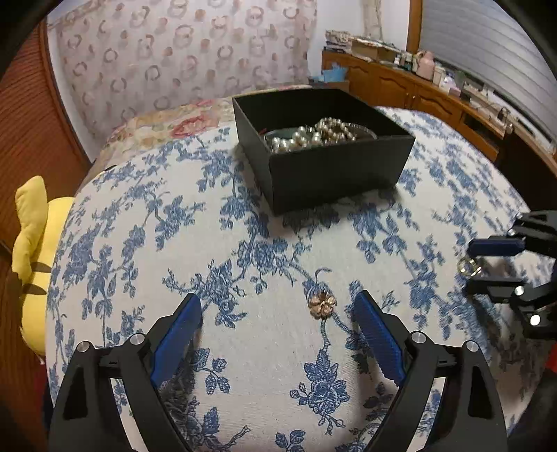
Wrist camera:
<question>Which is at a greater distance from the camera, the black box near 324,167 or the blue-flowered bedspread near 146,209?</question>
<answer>The blue-flowered bedspread.</answer>
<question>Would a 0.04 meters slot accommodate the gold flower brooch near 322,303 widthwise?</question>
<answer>Yes.</answer>
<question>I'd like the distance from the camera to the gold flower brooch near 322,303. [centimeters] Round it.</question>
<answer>~12 centimeters.</answer>
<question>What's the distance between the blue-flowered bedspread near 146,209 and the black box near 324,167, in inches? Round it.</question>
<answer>~6 inches.</answer>
